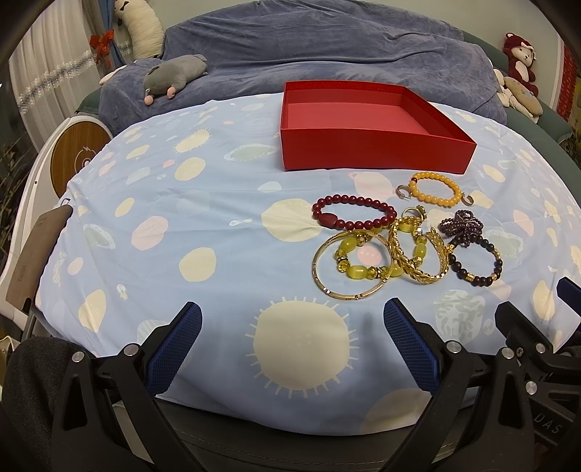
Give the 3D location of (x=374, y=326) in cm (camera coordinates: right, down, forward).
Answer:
(5.5, 5.9, 13.0)

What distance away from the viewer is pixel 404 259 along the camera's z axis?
5.66 inches

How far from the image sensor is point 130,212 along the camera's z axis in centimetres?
22.3

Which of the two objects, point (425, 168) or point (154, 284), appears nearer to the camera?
point (154, 284)

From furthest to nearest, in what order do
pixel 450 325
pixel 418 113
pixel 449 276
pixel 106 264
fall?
pixel 418 113 → pixel 106 264 → pixel 449 276 → pixel 450 325

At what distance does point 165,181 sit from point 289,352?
0.252 meters

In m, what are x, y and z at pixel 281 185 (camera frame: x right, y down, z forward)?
(-0.009, -0.051, 0.223)

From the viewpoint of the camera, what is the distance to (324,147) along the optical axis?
0.212 meters

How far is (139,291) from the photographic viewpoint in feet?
0.511

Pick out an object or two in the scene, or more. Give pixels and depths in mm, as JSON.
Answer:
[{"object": "spotted blue sheet", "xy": [203, 232], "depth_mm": 192}]

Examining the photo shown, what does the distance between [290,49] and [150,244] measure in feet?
4.258

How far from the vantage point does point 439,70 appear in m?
0.764

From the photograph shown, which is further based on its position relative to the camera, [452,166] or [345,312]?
[452,166]

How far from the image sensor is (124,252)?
0.182 meters

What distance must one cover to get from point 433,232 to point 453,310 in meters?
0.073

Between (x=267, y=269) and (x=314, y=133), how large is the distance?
0.443ft

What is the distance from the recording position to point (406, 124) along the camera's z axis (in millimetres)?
310

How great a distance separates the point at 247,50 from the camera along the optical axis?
0.962m
